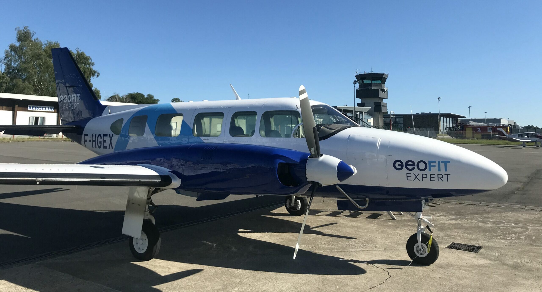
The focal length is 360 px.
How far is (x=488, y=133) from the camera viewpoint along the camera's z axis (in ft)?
197

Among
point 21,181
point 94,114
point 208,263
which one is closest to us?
point 21,181

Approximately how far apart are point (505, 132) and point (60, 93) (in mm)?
52946

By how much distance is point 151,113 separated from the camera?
780 centimetres

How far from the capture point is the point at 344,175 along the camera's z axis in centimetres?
484

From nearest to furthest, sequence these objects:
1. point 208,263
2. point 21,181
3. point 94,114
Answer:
point 21,181 < point 208,263 < point 94,114

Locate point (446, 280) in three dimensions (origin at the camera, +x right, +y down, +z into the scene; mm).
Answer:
(2361, 1803, 4875)

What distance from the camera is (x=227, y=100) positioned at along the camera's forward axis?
739cm

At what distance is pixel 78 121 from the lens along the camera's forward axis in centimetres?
983

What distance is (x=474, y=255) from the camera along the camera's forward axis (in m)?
5.85

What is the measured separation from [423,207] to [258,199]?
20.2 feet

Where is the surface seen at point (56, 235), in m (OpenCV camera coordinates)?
(-4.06, 1.70, 6.89)

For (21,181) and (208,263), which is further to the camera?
(208,263)

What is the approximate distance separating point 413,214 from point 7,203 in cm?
1007

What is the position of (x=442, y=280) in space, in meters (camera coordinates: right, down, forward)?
(2.31, 1.80, 4.89)

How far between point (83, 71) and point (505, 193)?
64080mm

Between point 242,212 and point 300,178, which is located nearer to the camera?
point 300,178

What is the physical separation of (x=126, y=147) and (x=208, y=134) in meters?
2.29

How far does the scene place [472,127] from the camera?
6506 centimetres

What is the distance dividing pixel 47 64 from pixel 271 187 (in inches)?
2714

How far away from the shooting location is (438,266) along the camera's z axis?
5395 mm

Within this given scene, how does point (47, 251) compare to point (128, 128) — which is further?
point (128, 128)

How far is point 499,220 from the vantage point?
8.32 metres
